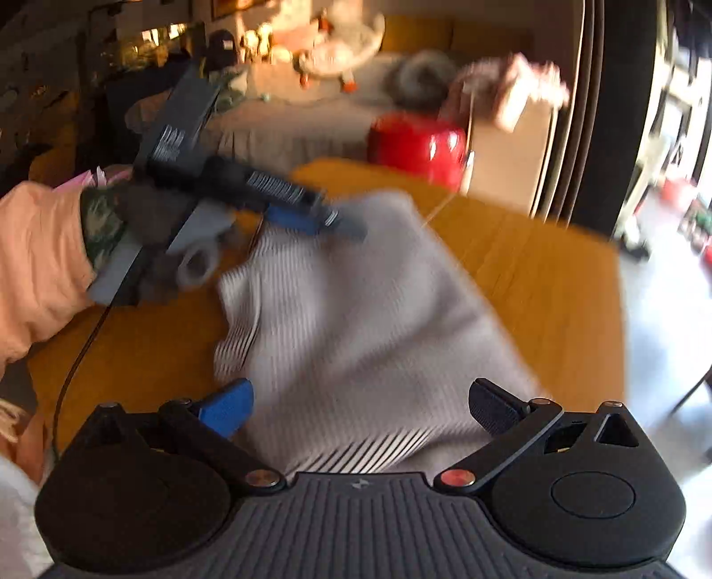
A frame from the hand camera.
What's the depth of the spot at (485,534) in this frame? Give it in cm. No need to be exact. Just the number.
4

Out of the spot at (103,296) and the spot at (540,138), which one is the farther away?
spot at (540,138)

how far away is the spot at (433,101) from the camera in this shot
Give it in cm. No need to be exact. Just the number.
125

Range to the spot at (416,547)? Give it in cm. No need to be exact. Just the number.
4

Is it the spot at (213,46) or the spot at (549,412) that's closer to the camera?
spot at (549,412)

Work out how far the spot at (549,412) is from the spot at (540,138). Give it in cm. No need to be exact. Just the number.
89

